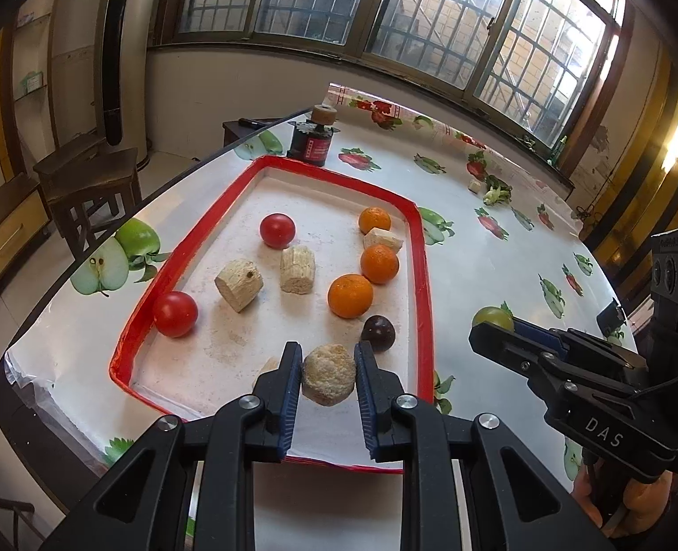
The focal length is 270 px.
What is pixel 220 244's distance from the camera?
0.235 meters

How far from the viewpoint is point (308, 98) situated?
1.230 meters

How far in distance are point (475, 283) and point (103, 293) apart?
388mm

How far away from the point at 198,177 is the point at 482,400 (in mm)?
369

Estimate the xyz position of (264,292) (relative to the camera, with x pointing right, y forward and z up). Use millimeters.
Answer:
(-61, 216, -13)

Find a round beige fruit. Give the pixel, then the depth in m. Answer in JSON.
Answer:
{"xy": [329, 373], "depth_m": 0.108}

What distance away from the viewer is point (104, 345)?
138mm

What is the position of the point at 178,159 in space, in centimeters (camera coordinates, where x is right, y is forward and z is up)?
(-115.7, 161.3, 85.1)

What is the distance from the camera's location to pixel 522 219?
54.0cm

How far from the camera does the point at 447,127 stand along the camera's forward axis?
0.521 meters

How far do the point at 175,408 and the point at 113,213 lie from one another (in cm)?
153.4

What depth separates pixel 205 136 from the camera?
58.89 inches

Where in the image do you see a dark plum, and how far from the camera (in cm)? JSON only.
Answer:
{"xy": [378, 333], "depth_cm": 19.9}

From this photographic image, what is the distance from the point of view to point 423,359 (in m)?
0.195

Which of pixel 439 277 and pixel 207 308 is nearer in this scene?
pixel 207 308

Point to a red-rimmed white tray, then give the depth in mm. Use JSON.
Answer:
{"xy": [422, 254], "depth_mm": 271}

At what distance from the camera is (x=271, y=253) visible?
9.67 inches

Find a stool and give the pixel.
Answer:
(91,178)

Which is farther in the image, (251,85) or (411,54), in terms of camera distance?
(251,85)

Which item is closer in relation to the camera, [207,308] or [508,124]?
[207,308]

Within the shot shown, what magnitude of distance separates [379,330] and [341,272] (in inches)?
2.98
